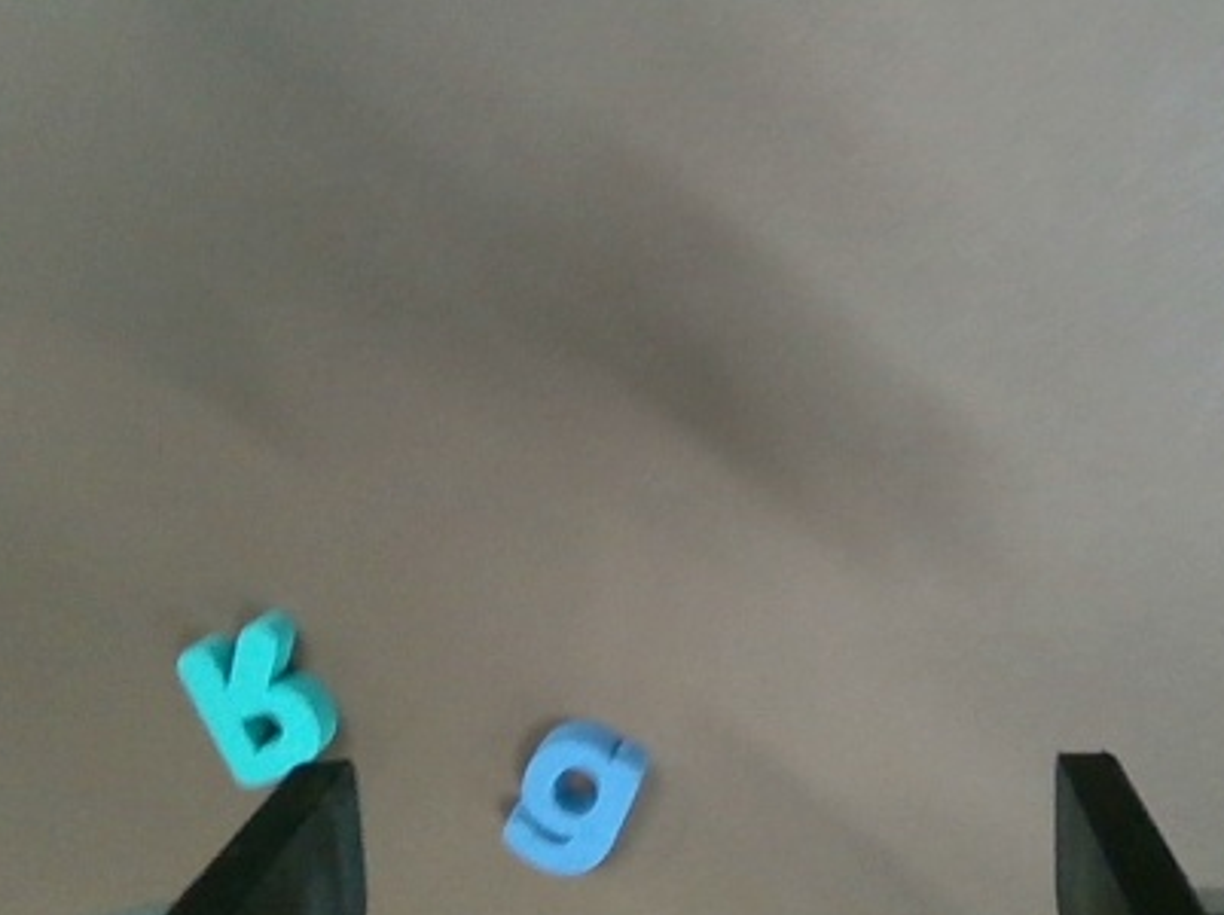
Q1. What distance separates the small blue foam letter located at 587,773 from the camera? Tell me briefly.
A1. About 25.7 cm from the camera.

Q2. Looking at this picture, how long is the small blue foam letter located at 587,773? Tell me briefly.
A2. close to 3.4 cm

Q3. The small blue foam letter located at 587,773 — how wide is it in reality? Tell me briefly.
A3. Around 2.4 cm across.

